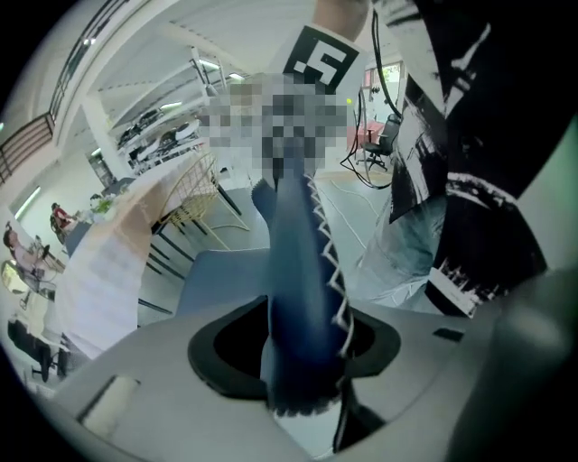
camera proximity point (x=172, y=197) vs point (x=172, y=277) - point (x=172, y=197)
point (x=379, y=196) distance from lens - 1.37 meters
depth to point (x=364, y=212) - 1.22 meters
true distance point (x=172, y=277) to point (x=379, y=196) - 2.30 meters
